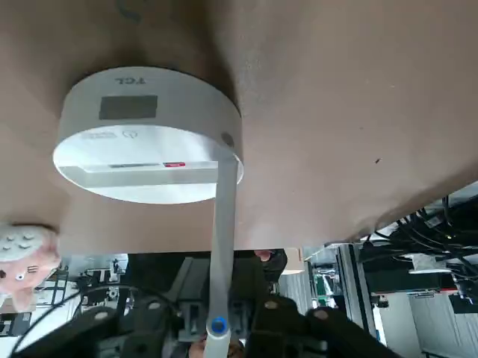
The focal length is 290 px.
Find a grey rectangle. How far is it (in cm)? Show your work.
Pixel: (115, 107)
Endpoints: (100, 107), (156, 107)
Apparent size = 156 - 100 = 56 px
Actual size ≈ 2.7 cm
Depth = focal length × actual size / apparent size = 290 × 2.7 / 56 = 14.0 cm
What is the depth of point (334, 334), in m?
0.087
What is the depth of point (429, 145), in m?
0.246
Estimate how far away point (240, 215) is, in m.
0.412
